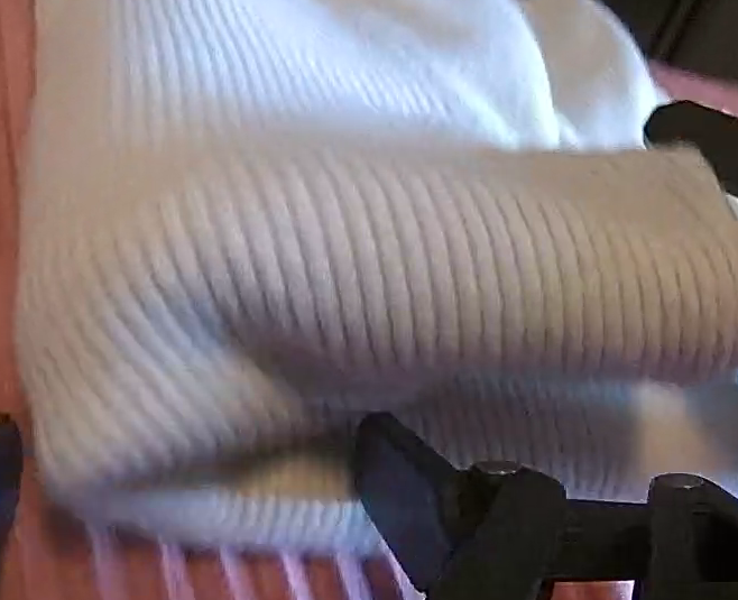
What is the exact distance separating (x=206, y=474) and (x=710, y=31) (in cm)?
159.3

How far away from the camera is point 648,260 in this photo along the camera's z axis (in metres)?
0.140

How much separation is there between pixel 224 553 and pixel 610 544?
74mm

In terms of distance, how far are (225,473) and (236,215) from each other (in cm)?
4.5

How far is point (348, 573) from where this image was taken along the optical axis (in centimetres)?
15.0

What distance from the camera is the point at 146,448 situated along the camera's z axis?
0.411 feet

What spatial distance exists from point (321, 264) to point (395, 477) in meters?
0.034

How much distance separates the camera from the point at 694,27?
1.507 m

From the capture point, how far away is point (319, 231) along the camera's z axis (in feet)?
0.419

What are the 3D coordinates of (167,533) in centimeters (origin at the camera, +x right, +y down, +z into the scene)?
(-3.3, 4.1, 13.8)

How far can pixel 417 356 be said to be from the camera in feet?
0.438

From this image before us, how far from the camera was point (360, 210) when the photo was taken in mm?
131

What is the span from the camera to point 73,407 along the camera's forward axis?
0.125 meters

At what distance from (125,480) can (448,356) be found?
0.181 ft

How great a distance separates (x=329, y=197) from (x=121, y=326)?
0.124 feet

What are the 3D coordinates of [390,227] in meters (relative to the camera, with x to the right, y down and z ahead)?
(0.003, -0.011, 0.131)

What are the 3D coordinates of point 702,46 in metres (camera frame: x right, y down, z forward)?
(0.671, -0.466, 1.495)

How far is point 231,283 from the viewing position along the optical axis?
0.409ft
